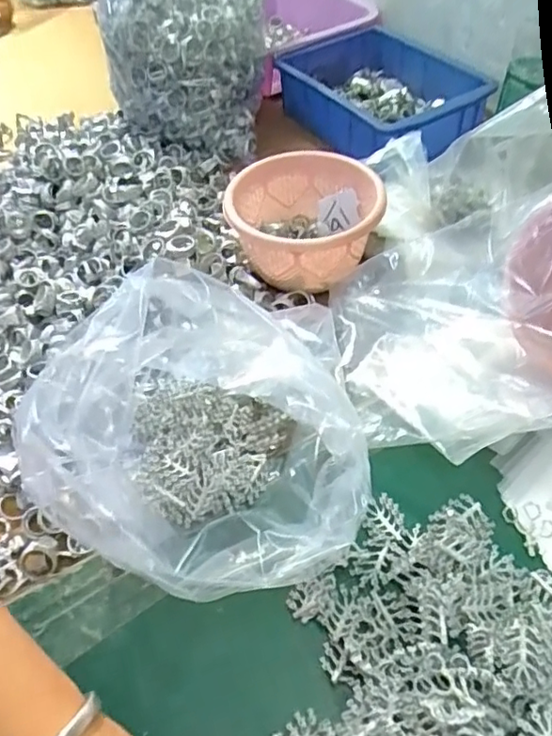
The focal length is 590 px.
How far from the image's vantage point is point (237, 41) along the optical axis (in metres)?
0.694

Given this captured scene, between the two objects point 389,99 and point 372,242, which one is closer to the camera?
point 372,242

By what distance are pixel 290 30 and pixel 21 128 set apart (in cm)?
43.4

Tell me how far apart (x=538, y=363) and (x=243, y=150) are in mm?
465

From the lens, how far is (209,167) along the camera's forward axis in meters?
0.708

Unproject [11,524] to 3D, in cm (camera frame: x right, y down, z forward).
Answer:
(-19.8, 11.8, 44.0)

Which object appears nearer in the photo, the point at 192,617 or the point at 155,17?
the point at 192,617

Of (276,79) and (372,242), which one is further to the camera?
(276,79)

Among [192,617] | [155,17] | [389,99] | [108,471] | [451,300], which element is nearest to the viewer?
[108,471]

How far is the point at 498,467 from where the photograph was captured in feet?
1.442

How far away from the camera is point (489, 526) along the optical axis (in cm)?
40.1

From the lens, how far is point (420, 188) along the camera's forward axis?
1.916 feet

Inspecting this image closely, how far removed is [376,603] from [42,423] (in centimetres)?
23.3

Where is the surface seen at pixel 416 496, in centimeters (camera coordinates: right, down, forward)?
(10.2, 9.3, 43.0)

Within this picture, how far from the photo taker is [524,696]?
12.73 inches

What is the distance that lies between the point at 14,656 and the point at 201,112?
633 mm

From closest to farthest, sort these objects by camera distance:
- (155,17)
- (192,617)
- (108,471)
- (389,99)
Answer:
1. (108,471)
2. (192,617)
3. (155,17)
4. (389,99)

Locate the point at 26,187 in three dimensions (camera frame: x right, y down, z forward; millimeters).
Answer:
(-275, -199, 650)

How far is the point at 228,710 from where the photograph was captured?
347 mm

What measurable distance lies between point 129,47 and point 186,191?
177 millimetres

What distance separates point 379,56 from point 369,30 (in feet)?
0.119

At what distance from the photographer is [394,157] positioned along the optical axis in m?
0.621

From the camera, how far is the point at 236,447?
43.5 cm
